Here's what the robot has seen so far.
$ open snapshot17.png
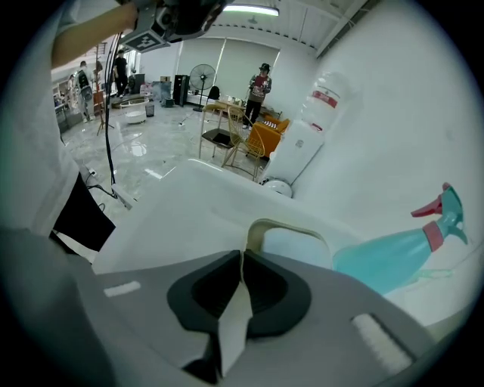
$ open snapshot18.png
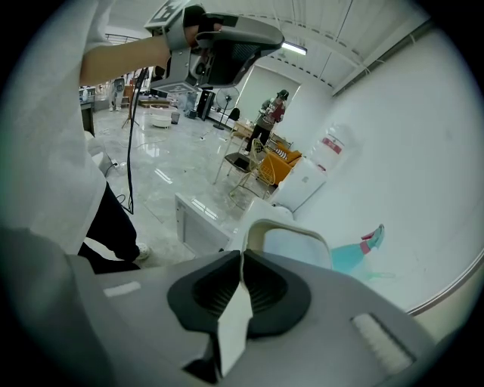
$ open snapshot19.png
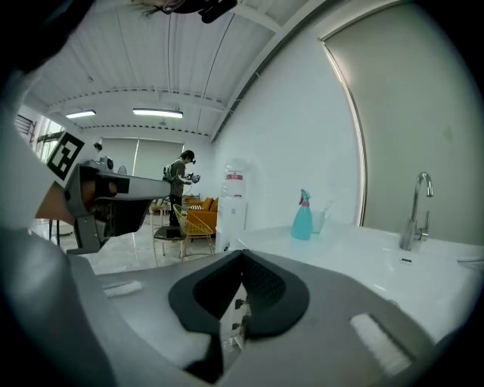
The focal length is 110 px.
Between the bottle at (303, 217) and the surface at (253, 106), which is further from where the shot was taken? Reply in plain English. The surface at (253, 106) is the farther one.
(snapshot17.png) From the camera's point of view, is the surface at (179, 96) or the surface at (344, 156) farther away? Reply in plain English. The more distant is the surface at (179, 96).
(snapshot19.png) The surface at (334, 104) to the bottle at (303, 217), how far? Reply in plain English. About 0.72 m.
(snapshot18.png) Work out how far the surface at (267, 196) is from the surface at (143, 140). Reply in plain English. Looks like 2.33 m.
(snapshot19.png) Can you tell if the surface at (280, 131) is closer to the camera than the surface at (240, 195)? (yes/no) Yes
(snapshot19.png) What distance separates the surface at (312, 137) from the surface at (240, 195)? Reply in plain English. About 0.97 m.
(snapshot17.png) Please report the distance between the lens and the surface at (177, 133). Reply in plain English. I'd estimate 1.73 m.
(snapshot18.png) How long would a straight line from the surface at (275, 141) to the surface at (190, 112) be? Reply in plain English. Straight line: 2.98 m.
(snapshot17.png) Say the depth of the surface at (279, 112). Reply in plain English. 2.91 m, roughly.
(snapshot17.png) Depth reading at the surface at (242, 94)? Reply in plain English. 3.01 m, roughly.
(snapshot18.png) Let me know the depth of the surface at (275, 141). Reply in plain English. It's about 3.43 m away.
